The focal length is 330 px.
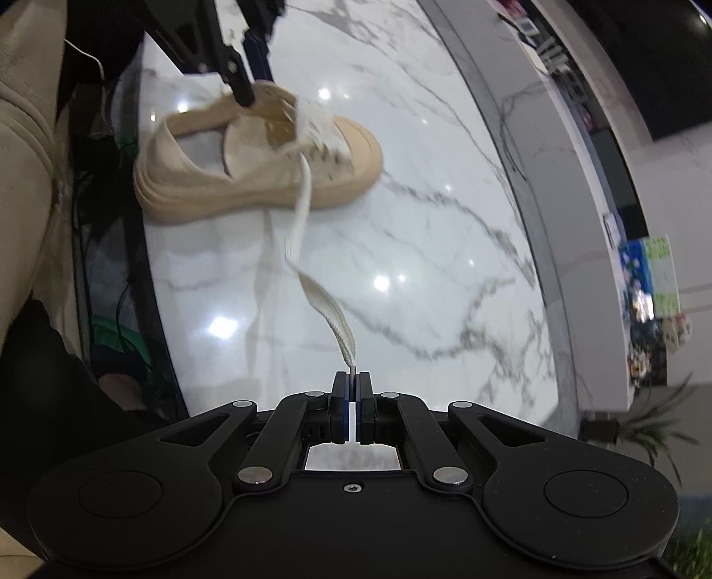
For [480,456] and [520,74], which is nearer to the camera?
[480,456]

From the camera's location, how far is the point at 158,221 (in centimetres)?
25.4

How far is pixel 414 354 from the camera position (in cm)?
37.8

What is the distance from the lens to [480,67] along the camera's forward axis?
1.37 meters

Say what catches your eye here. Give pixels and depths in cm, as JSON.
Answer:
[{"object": "shoe", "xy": [214, 187], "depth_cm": 23.0}]

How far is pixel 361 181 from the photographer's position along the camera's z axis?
31.3 centimetres

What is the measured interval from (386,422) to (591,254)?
5.106 ft

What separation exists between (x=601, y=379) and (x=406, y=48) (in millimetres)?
1591

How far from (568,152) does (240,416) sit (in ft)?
5.37

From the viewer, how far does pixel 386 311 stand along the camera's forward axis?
0.37m

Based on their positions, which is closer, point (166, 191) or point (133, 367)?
point (166, 191)

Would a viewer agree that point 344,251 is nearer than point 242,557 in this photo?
No

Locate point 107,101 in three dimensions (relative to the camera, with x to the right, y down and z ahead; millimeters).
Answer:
(-382, -308, 340)

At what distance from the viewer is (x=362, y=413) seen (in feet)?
0.35

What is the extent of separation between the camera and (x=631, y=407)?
1.20 meters

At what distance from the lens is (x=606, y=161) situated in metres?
1.22

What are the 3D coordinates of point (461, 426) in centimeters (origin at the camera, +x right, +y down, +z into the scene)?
(3.0, 3.5, 8.4)

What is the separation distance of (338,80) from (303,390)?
39.4cm
